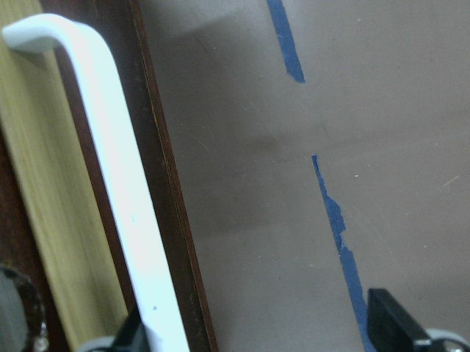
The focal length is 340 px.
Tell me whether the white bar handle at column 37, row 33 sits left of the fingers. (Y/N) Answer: Y
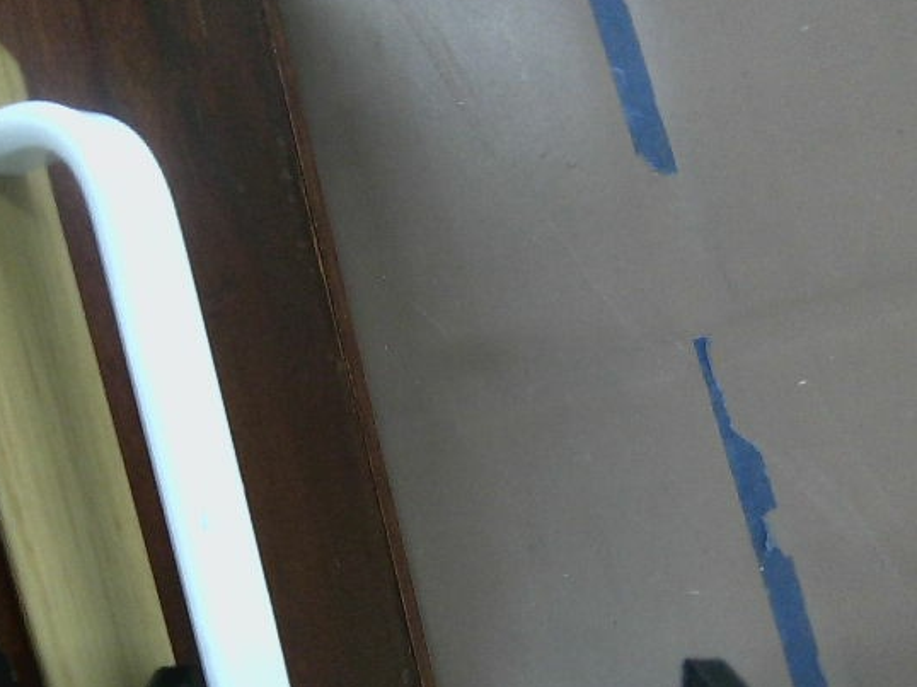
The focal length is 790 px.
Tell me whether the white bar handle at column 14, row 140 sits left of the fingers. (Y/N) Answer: Y
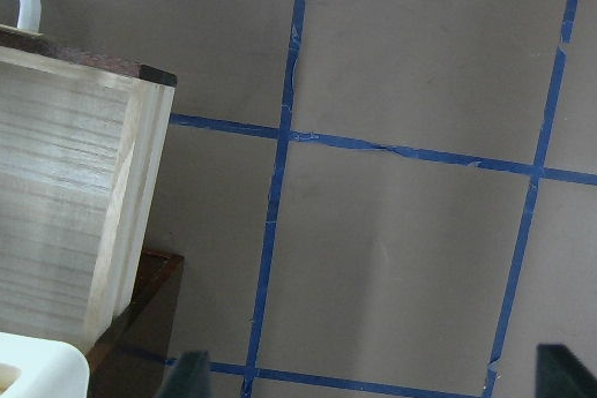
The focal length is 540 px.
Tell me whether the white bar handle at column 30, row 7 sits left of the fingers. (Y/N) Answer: Y
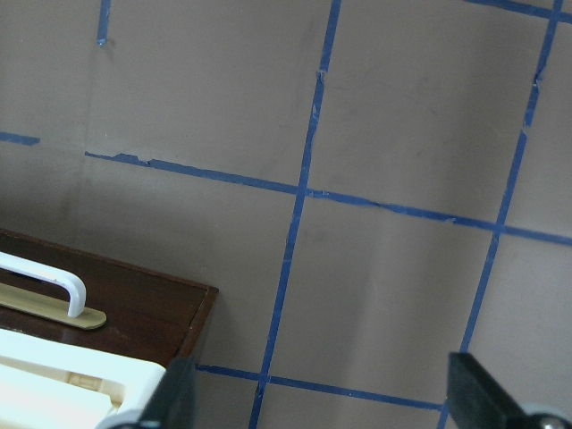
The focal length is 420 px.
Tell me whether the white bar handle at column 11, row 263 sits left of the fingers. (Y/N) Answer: Y
